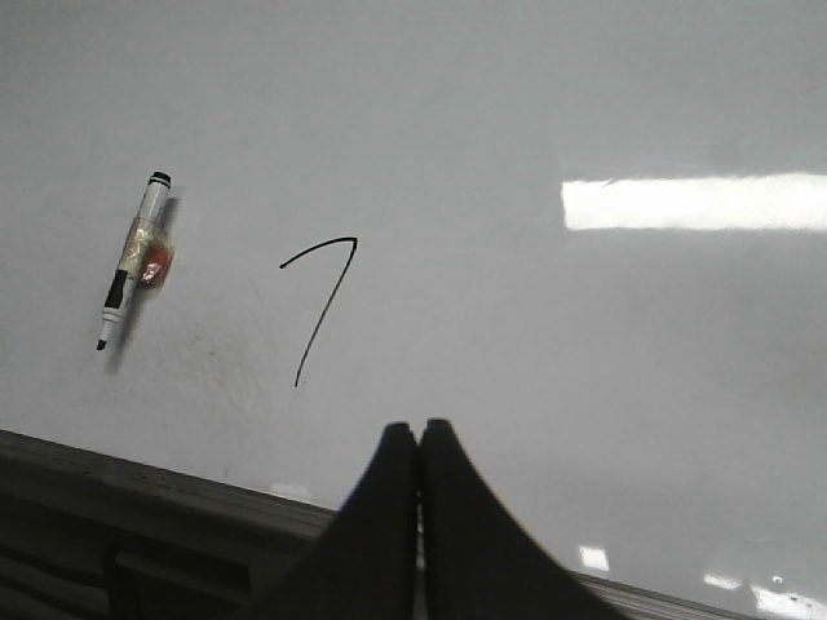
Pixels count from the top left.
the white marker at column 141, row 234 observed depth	464 mm
